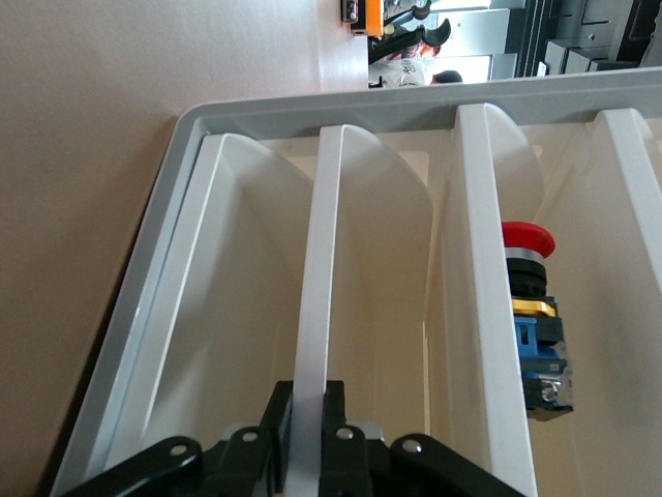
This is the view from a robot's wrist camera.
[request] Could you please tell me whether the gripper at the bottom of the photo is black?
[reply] Yes, the gripper is black.
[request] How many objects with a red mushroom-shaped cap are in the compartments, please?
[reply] Just one.
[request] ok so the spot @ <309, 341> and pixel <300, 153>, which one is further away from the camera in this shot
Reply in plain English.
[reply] That would be pixel <300, 153>.
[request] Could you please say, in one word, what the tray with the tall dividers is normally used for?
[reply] Sorting
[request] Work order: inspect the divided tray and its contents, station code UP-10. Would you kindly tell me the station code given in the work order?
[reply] UP-10
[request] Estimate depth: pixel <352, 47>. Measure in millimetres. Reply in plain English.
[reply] Maybe 898 millimeters.
